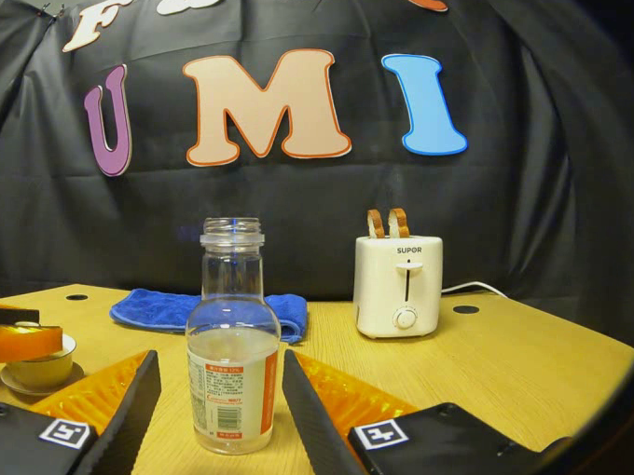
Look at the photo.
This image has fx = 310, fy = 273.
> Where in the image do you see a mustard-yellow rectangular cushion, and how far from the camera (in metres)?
I can't spot any mustard-yellow rectangular cushion.
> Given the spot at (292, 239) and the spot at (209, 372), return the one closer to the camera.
the spot at (209, 372)
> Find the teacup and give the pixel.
(42, 370)
